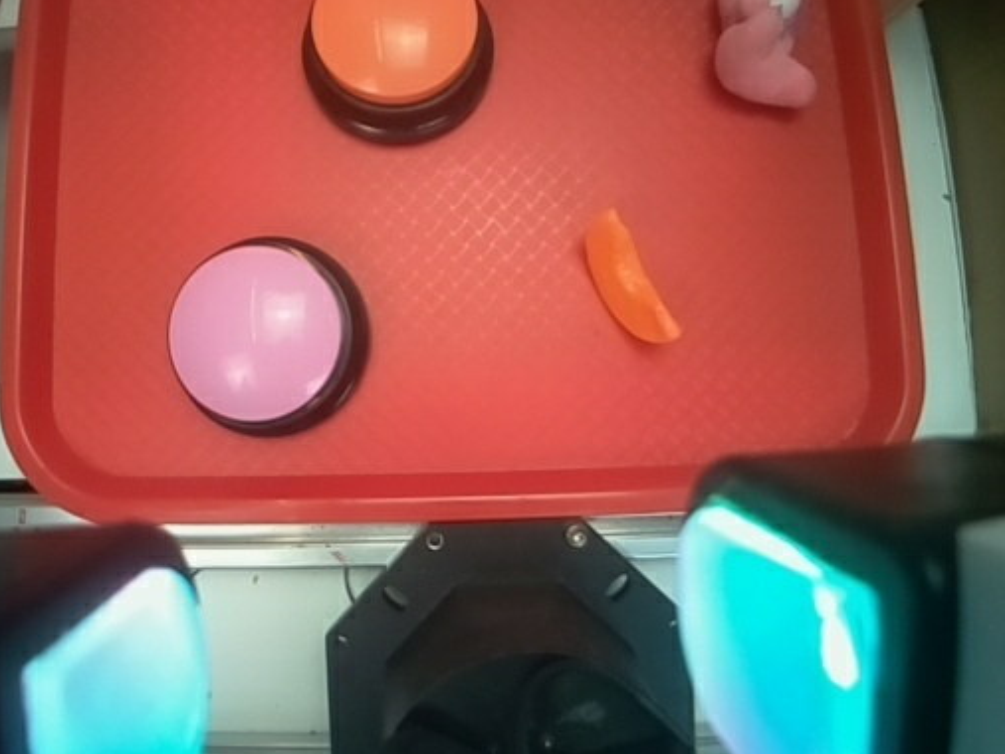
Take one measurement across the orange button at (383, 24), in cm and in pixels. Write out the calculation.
True size ≈ 7.1 cm
Edge pixels: (312, 12), (478, 40)
Size in pixels = √((478 - 312)² + (40 - 12)²) = 168 px
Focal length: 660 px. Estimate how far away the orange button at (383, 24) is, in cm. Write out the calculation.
Depth = focal length · true size / size in pixels = 660 · 7.1 / 168 = 27.9 cm
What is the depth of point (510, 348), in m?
0.294
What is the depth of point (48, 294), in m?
0.292
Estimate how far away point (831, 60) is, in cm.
31.0
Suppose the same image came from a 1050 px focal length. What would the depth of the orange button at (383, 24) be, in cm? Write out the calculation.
Depth = focal length · true size / size in pixels = 1050 · 7.1 / 168 = 44.4 cm
